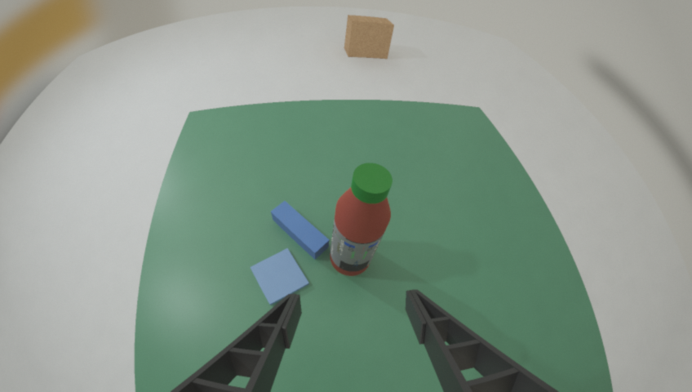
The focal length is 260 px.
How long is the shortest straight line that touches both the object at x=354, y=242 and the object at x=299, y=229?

roughly 4 mm

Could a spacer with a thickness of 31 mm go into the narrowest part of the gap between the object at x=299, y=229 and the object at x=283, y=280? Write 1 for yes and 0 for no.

0

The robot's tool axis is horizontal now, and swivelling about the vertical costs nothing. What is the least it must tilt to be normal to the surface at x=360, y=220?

roughly 22°

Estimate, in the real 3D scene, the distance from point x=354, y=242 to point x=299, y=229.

roughly 98 mm

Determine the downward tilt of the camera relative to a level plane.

roughly 53°

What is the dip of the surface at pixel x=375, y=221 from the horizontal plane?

roughly 68°

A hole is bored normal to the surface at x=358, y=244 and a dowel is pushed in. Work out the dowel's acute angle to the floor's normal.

roughly 90°

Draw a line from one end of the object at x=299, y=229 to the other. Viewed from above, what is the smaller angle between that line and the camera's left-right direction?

roughly 41°

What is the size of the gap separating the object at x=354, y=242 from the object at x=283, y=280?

roughly 36 mm

